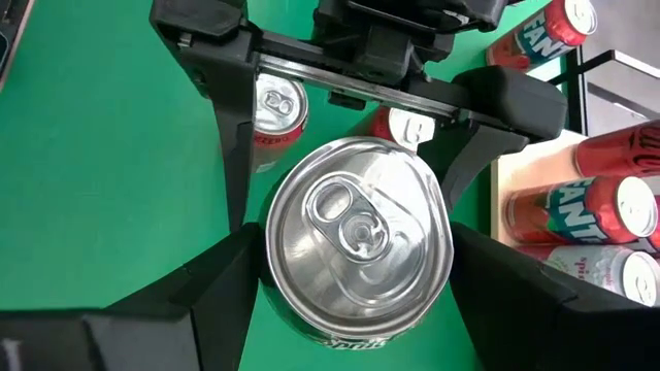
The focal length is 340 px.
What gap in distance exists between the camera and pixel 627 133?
401mm

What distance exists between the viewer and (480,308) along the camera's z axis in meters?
0.083

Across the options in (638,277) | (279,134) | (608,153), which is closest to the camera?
(279,134)

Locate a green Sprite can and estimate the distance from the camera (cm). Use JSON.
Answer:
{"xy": [355, 232], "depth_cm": 8.7}

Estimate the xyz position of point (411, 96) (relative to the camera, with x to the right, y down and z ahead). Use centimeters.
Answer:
(4.0, -4.2, 16.0)

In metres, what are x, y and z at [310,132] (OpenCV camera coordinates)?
(-0.020, -0.059, 0.383)

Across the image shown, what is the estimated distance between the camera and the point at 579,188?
32.0cm

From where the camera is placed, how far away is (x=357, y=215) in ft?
0.288

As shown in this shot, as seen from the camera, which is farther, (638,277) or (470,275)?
(638,277)

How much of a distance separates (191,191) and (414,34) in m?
0.265

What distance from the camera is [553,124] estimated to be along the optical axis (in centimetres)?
14.8

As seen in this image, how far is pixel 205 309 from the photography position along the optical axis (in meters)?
0.063

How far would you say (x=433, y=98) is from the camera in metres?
0.163

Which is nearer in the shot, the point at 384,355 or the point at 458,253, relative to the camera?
the point at 458,253

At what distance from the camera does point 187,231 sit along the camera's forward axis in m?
0.322

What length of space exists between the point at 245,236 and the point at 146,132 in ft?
0.946

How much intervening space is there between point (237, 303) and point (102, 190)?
29.2cm

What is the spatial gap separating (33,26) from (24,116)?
0.089 m
